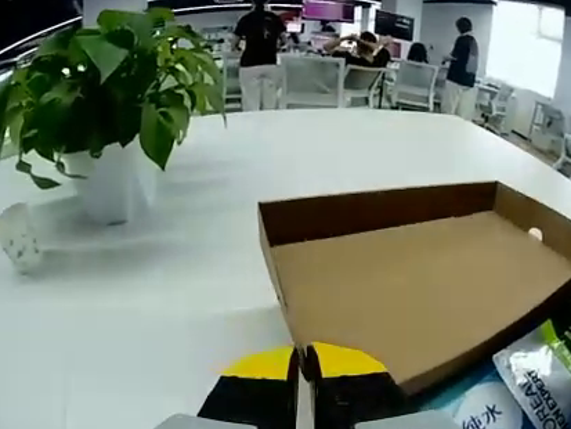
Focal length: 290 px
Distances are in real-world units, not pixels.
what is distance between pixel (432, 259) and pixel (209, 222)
about 29 cm
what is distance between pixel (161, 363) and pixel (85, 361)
about 9 cm
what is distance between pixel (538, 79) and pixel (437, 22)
about 291 cm
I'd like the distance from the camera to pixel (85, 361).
about 21 cm
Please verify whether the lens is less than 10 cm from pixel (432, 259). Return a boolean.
false
